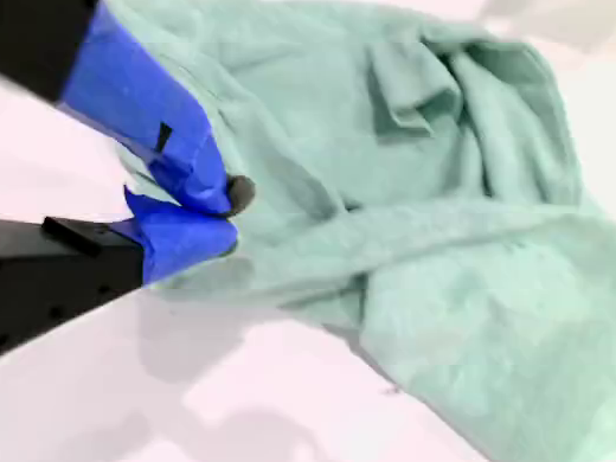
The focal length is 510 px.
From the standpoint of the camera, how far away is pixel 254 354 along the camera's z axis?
20.3cm

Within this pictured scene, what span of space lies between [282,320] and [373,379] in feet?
0.142

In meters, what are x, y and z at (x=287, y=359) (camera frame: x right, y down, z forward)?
(-0.008, 0.056, 0.200)

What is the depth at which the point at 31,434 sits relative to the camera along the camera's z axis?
0.213 metres

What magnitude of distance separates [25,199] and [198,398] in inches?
5.00

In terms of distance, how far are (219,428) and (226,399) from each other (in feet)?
0.038

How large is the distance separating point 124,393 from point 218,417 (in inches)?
1.63

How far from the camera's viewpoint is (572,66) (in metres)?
0.212

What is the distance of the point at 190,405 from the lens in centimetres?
20.3

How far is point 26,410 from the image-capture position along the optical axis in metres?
0.216

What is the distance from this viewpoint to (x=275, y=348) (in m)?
0.202

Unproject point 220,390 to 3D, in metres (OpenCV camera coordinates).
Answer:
(-0.035, 0.070, 0.202)

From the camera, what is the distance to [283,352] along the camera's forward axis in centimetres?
20.1

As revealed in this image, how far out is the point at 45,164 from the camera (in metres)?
0.239

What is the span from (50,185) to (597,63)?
240 mm

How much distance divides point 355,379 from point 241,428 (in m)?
0.049

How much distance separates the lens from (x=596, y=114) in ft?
0.677

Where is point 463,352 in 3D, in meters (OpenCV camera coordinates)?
(0.055, 0.048, 0.181)
